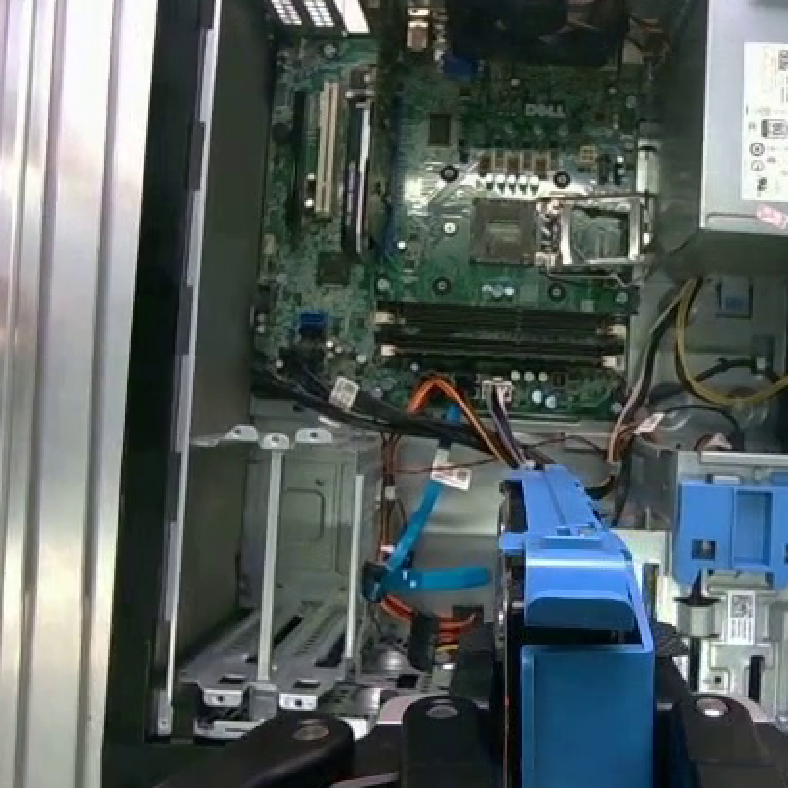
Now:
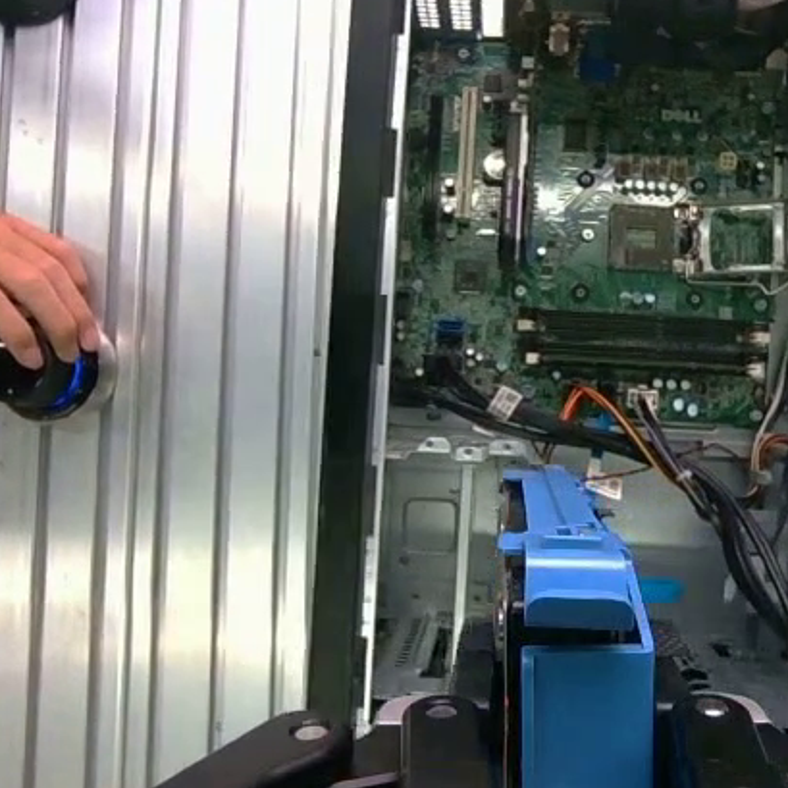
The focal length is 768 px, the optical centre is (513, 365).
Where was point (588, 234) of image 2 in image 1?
[450, 227]
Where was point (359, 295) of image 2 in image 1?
[169, 286]
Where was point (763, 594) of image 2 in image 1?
hidden
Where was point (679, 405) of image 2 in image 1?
[538, 397]
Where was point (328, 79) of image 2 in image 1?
hidden
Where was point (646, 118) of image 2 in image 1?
[509, 113]
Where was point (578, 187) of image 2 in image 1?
[442, 182]
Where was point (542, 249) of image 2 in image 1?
[403, 243]
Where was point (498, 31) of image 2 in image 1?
[362, 27]
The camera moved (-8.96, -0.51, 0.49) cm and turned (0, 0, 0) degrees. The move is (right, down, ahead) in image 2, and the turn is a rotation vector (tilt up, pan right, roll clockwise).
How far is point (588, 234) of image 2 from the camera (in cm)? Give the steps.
In image 1: (450, 227)
Lens distortion: small
With the camera's turn undone = (450, 227) rotated by (0, 0, 0) degrees = (450, 227)
Parallax in x = 450 - 588 = -138 px
Pixels from centre = 450 - 513 = -63 px
Depth = (focal length * move right - pixels from centre * move ahead) / parallax = (768 * (-8.96) - (-63) * 0.49) / (-138) = (-6881.28 - (-30.87)) / (-138) = -6850.41 / (-138) = 49.6 cm
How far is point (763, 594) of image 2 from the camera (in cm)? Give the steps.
In image 1: hidden, so can't triangulate
Depth by eye ≈ 37.9 cm
